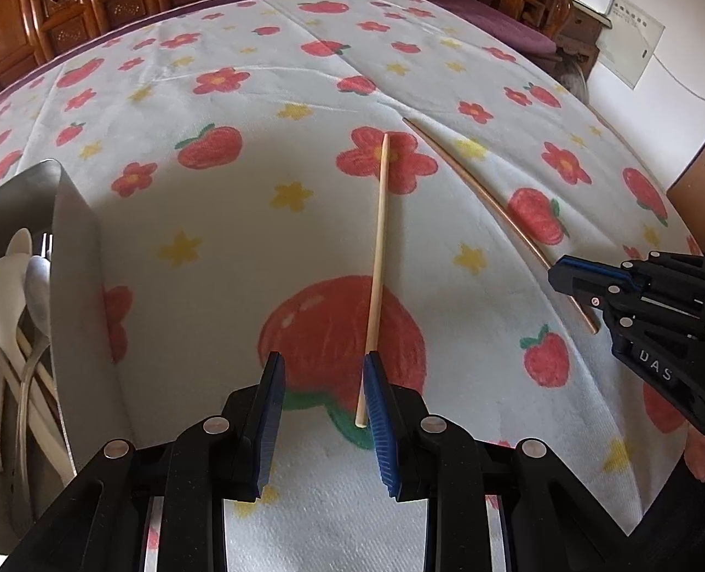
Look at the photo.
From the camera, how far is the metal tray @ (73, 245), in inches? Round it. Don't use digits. five inches
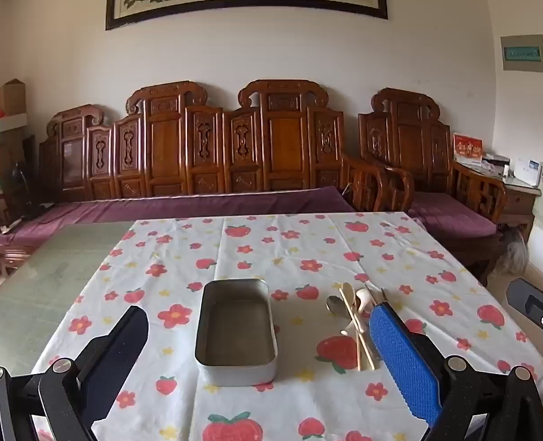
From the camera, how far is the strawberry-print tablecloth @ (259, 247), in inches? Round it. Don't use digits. twenty-nine inches
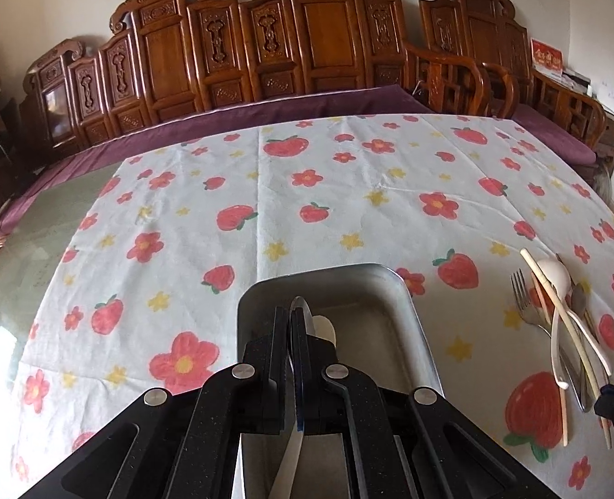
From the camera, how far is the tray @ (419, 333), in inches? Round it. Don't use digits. seven inches
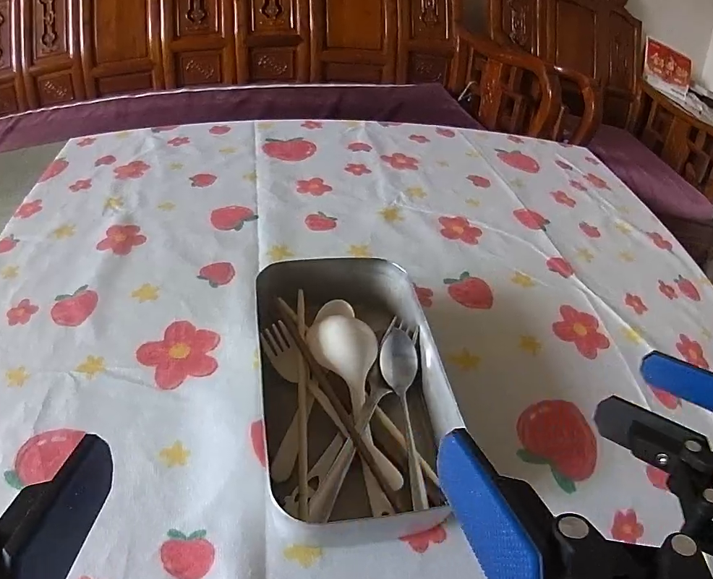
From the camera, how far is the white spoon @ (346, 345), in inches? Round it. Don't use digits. twelve inches
